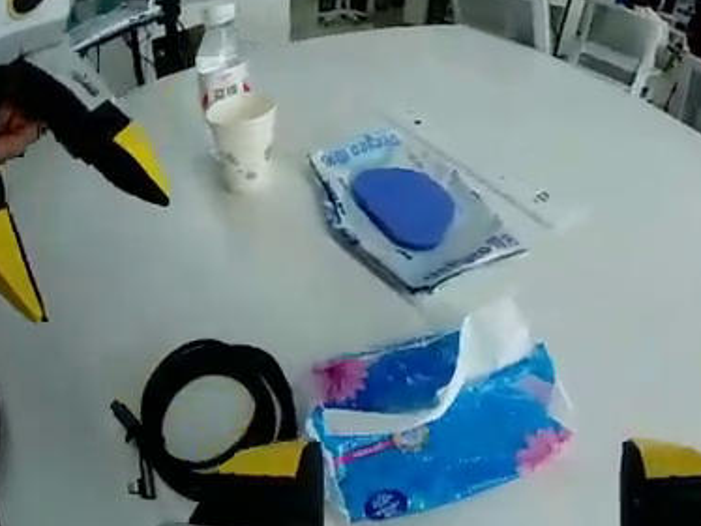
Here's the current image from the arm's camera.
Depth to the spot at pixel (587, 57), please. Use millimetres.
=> 1803 mm
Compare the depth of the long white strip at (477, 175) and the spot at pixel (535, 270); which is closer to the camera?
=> The spot at pixel (535, 270)
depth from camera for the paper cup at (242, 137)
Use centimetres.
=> 35.2 cm
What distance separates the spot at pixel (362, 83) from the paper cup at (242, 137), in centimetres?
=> 33.2 cm
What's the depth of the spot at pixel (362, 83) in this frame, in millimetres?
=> 608 mm
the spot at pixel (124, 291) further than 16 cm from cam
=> Yes
